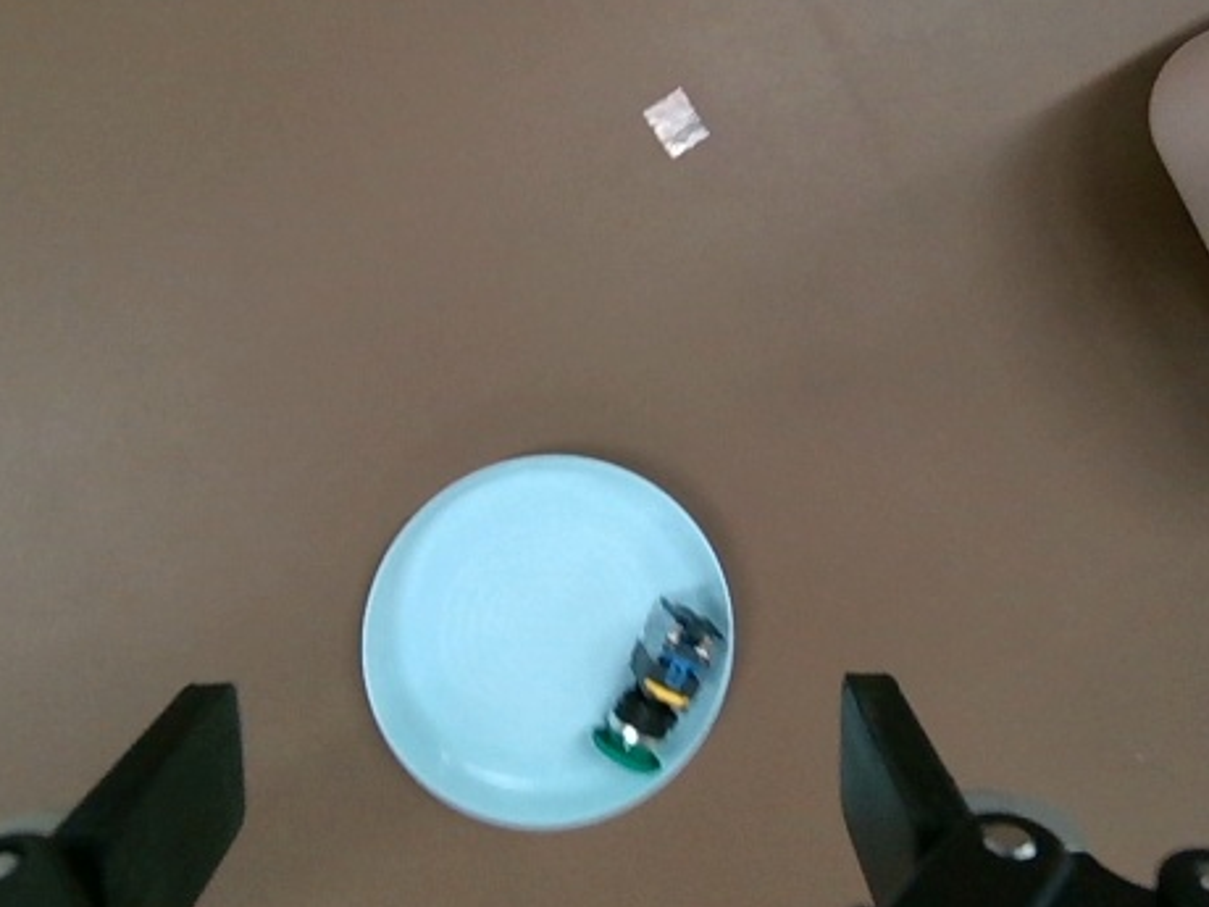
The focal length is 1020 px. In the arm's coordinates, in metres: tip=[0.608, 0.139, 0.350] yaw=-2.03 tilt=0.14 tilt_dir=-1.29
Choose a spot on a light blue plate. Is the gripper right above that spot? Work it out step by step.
Light blue plate: at (503, 619)
Where the gripper would land: (519, 442)
Offset right in the image ≈ -0.010 m
Offset up in the image ≈ -0.090 m
Image right, in the arm's axes = (cos(yaw), sin(yaw)) = (cos(-2.03), sin(-2.03)) = (-0.443, -0.896)
Image up, in the arm's axes = (-sin(yaw), cos(yaw)) = (0.896, -0.443)
Move = offset right · image right + offset up · image up = -0.010 · (-0.443, -0.896) + (-0.090) · (0.896, -0.443) = (-0.076, 0.049) m
Goal = tip + move = (0.608, 0.139) + (-0.076, 0.049) = (0.532, 0.188) m
Distance to move = √((-0.076)² + 0.049²) = 0.090 m
Lined up (within 0.02 m)? 0.090 ≥ 0.02, so no
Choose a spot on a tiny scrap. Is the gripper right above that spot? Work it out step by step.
Tiny scrap: at (679, 124)
Where the gripper would land: (519, 442)
Offset right in the image ≈ 0.085 m
Offset up in the image ≈ 0.164 m
Image right, in the arm's axes = (cos(yaw), sin(yaw)) = (cos(-2.03), sin(-2.03)) = (-0.443, -0.896)
Image up, in the arm's axes = (-sin(yaw), cos(yaw)) = (0.896, -0.443)
Move = offset right · image right + offset up · image up = 0.085 · (-0.443, -0.896) + 0.164 · (0.896, -0.443) = (0.109, -0.149) m
Goal = tip + move = (0.608, 0.139) + (0.109, -0.149) = (0.717, -0.010) m
Distance to move = √(0.109² + (-0.149)²) = 0.185 m
Lined up (within 0.02 m)? 0.185 ≥ 0.02, so no
